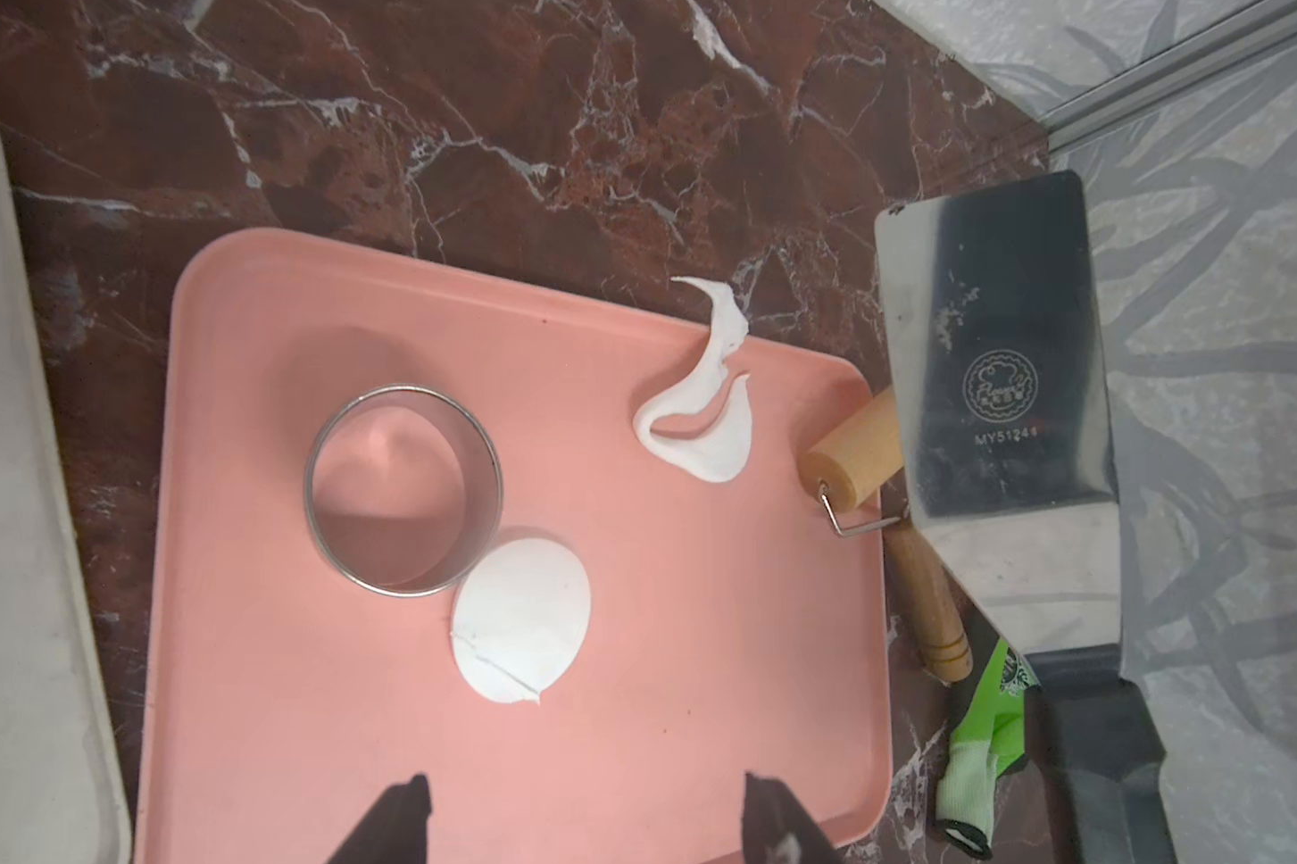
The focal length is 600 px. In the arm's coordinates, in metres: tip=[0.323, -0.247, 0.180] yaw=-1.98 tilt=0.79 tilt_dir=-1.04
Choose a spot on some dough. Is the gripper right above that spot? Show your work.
Dough: at (525, 600)
Spot straight below the gripper: (367, 665)
Gap right in the picture ~ 0.063 m
Gap up in the picture ~ 0.022 m
Picture right, in the arm's axes = (cos(yaw), sin(yaw)) = (cos(-1.98), sin(-1.98)) = (-0.398, -0.917)
Picture up, in the arm's axes = (-sin(yaw), cos(yaw)) = (0.917, -0.398)
Move = gap right * picture right + gap up * picture up = 0.063 * (-0.398, -0.917) + 0.022 * (0.917, -0.398) = (-0.005, -0.067) m
Goal = tip + move = (0.323, -0.247) + (-0.005, -0.067) = (0.318, -0.314) m
Distance to move = sqrt((-0.005)**2 + (-0.067)**2) = 0.067 m
Lined up (within 0.02 m)? 0.067 >= 0.02, so no
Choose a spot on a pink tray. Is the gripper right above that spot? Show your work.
Pink tray: at (311, 696)
Spot straight below the gripper: (367, 665)
Gap right in the picture ~ -0.019 m
Gap up in the picture ~ -0.008 m
Picture right, in the arm's axes = (cos(yaw), sin(yaw)) = (cos(-1.98), sin(-1.98)) = (-0.398, -0.917)
Picture up, in the arm's axes = (-sin(yaw), cos(yaw)) = (0.917, -0.398)
Move = gap right * picture right + gap up * picture up = -0.019 * (-0.398, -0.917) + (-0.008) * (0.917, -0.398) = (0.000, 0.021) m
Goal = tip + move = (0.323, -0.247) + (0.000, 0.021) = (0.323, -0.226) m
Distance to move = sqrt(0.000**2 + 0.021**2) = 0.021 m
Lined up (within 0.02 m)? 0.021 >= 0.02, so no
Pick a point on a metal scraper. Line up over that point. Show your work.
Metal scraper: at (983, 258)
Spot straight below the gripper: (367, 665)
Gap right in the picture ~ 0.142 m
Gap up in the picture ~ 0.124 m
Picture right, in the arm's axes = (cos(yaw), sin(yaw)) = (cos(-1.98), sin(-1.98)) = (-0.398, -0.917)
Picture up, in the arm's axes = (-sin(yaw), cos(yaw)) = (0.917, -0.398)
Move = gap right * picture right + gap up * picture up = 0.142 * (-0.398, -0.917) + 0.124 * (0.917, -0.398) = (0.057, -0.180) m
Goal = tip + move = (0.323, -0.247) + (0.057, -0.180) = (0.380, -0.427) m
Distance to move = sqrt(0.057**2 + (-0.180)**2) = 0.189 m
Lined up already (within 0.02 m)? 0.189 >= 0.02, so no
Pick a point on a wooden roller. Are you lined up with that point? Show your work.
Wooden roller: at (852, 462)
Spot straight below the gripper: (367, 665)
Gap right in the picture ~ 0.246 m
Gap up in the picture ~ 0.089 m
Picture right, in the arm's axes = (cos(yaw), sin(yaw)) = (cos(-1.98), sin(-1.98)) = (-0.398, -0.917)
Picture up, in the arm's axes = (-sin(yaw), cos(yaw)) = (0.917, -0.398)
Move = gap right * picture right + gap up * picture up = 0.246 * (-0.398, -0.917) + 0.089 * (0.917, -0.398) = (-0.016, -0.261) m
Goal = tip + move = (0.323, -0.247) + (-0.016, -0.261) = (0.307, -0.508) m
Distance to move = sqrt((-0.016)**2 + (-0.261)**2) = 0.261 m
Lined up (within 0.02 m)? 0.261 >= 0.02, so no
